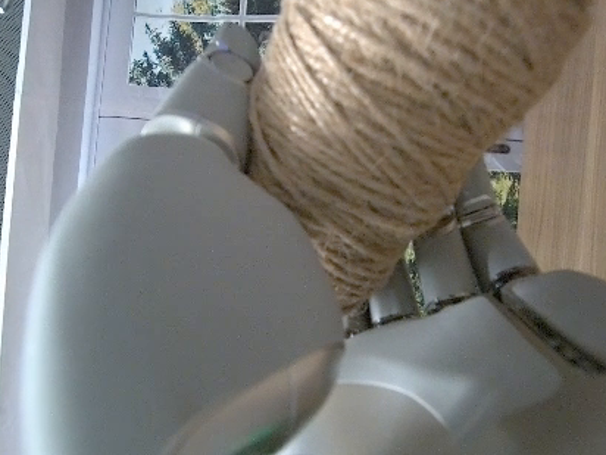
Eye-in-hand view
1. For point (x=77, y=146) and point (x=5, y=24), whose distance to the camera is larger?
Point (x=5, y=24).
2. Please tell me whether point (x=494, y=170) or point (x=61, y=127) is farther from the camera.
Point (x=61, y=127).
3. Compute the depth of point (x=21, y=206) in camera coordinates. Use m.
Approx. 0.647 metres.
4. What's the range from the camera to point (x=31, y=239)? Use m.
Approx. 0.647 metres.
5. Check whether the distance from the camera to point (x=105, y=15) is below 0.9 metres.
Yes.
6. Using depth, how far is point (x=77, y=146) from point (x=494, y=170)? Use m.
Approx. 0.733 metres.
